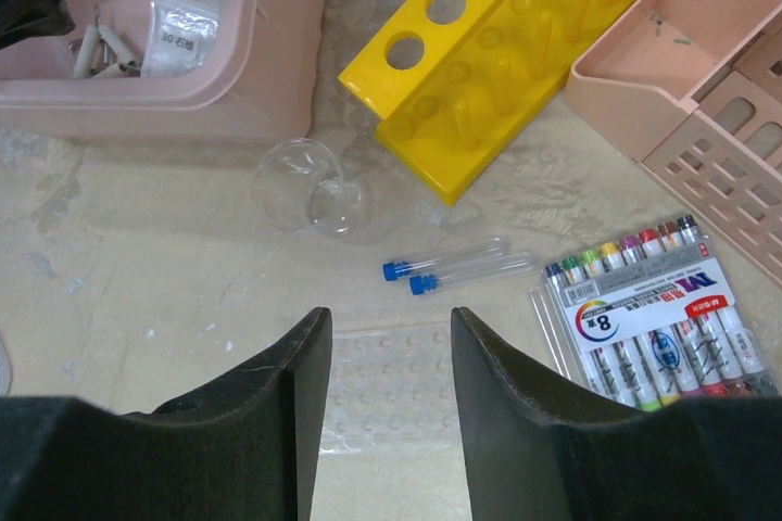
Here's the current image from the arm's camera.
[request] Would rotating the camera to the right push the marker pack located at 650,339 further from the centre of view?
[reply] No.
[request] Suppose the marker pack located at 650,339 gets bumped rightward in the photo. Does that move it toward the centre?
[reply] No.
